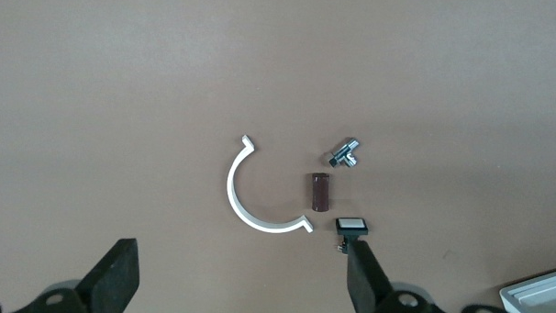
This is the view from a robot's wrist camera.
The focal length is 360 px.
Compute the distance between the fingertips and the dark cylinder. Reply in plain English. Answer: 44.3 cm, roughly.
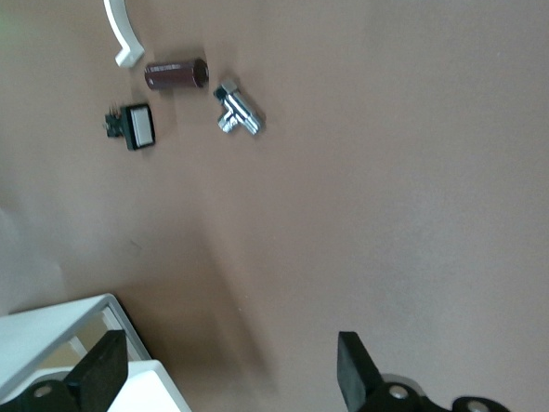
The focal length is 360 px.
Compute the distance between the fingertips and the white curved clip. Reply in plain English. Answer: 34.4 cm, roughly.
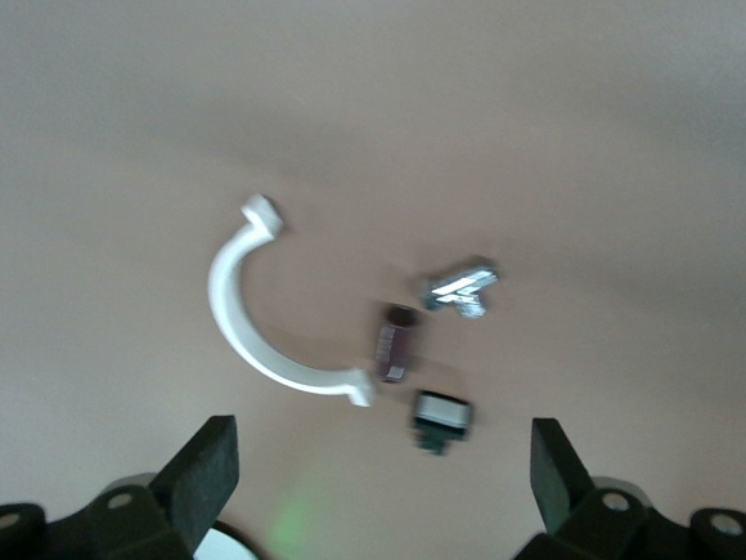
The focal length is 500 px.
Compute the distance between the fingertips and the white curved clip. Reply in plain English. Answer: 28.2 cm, roughly.
